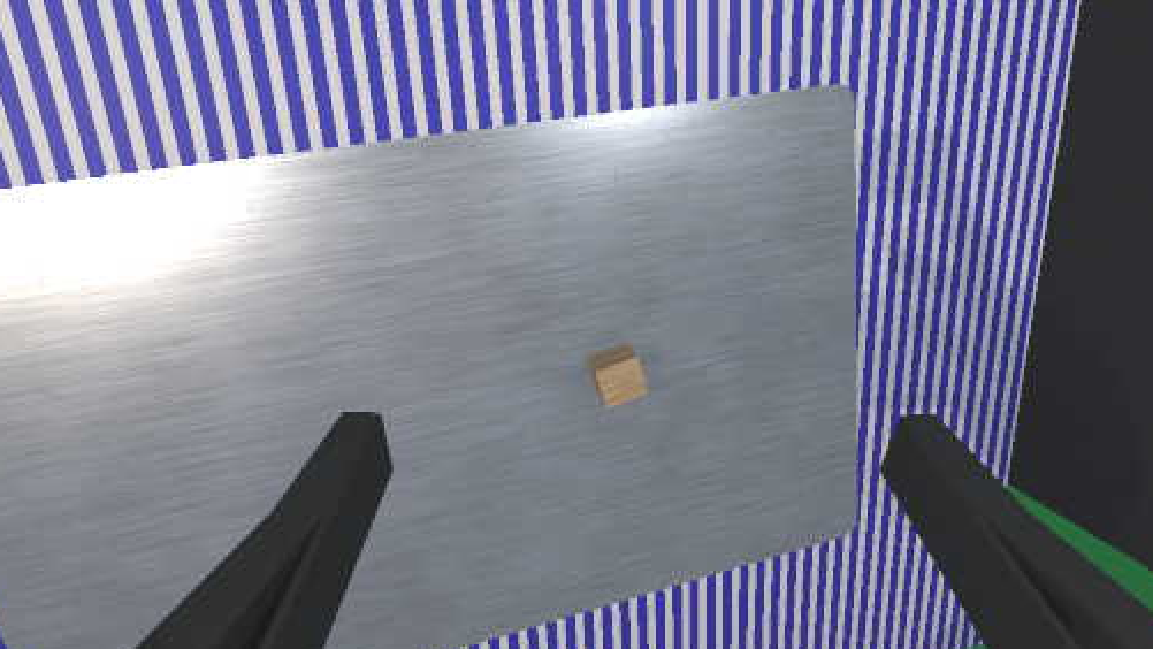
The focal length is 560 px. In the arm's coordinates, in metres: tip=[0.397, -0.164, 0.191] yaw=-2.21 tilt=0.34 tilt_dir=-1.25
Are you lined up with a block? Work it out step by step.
Block: pixel (617, 376)
Where the gripper would land: (521, 248)
Gap right in the image ≈ 0.046 m
Gap up in the image ≈ -0.063 m
Image right, in the arm's axes = (cos(yaw), sin(yaw)) = (cos(-2.21), sin(-2.21)) = (-0.597, -0.803)
Image up, in the arm's axes = (-sin(yaw), cos(yaw)) = (0.803, -0.597)
Move = gap right · image right + gap up · image up = 0.046 · (-0.597, -0.803) + (-0.063) · (0.803, -0.597) = (-0.078, 0.001) m
Goal = tip + move = (0.397, -0.164) + (-0.078, 0.001) = (0.319, -0.163) m
Distance to move = √((-0.078)² + 0.001²) = 0.078 m
Lined up (within 0.02 m)? 0.078 ≥ 0.02, so no
